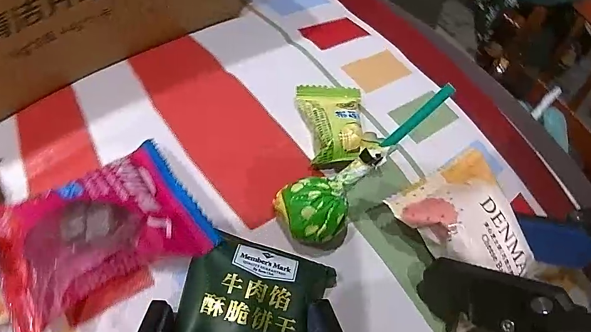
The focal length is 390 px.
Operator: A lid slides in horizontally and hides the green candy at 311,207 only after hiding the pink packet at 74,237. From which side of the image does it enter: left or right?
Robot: left
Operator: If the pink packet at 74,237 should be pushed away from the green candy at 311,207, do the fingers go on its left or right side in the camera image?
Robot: right
